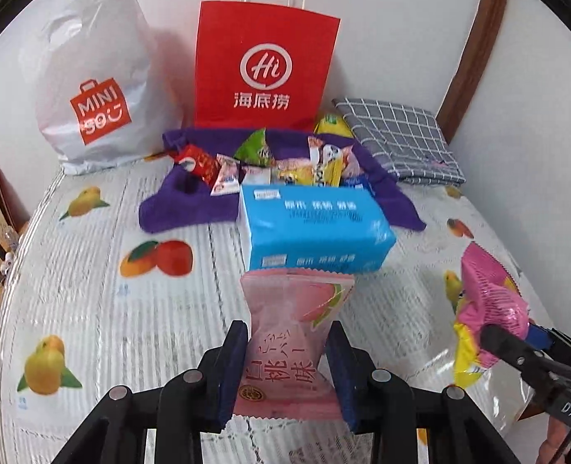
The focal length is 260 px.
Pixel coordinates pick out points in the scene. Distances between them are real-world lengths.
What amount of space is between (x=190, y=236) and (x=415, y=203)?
1.244ft

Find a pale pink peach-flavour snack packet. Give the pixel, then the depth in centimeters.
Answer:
(290, 348), 10.2 centimeters

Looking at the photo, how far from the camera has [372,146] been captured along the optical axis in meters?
0.459

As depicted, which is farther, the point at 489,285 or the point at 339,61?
the point at 339,61

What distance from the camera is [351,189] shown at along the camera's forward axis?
0.967ft

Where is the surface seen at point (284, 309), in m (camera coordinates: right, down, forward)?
(0.000, 0.034, 0.109)

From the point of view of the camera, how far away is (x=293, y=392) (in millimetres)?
95

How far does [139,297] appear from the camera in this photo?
0.693 feet

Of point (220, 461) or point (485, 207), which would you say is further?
point (485, 207)

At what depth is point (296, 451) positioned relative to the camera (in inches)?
5.50

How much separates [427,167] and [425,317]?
0.377 m

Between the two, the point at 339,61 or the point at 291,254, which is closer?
the point at 291,254

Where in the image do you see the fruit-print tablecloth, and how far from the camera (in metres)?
[103, 307], 0.194 metres

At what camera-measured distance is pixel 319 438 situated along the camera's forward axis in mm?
149

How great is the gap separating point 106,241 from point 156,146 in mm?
206

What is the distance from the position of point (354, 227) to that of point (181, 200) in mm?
187

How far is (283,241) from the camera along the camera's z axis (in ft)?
0.720

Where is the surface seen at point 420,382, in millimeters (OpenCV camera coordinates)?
(133, 142, 191)

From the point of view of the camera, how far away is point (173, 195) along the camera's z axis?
0.266 m
